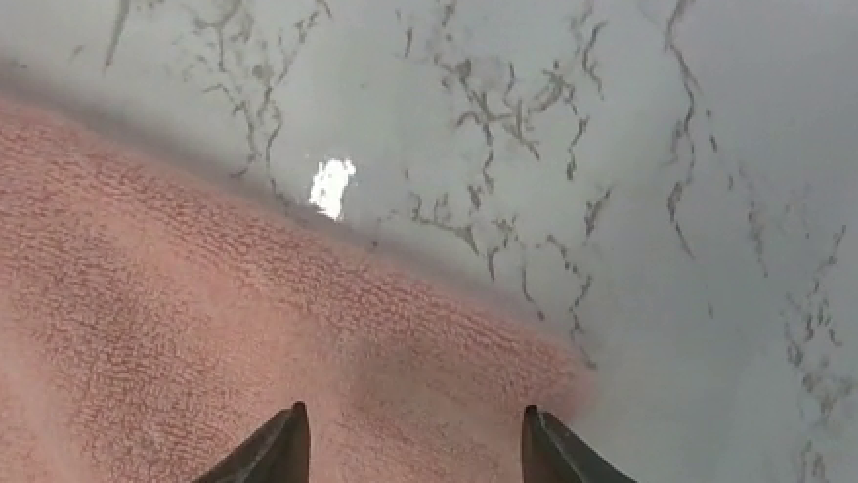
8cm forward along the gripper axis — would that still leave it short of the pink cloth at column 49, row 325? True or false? False.
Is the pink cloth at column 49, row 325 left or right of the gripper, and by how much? 84mm to the left.
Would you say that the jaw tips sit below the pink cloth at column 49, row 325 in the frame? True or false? True.
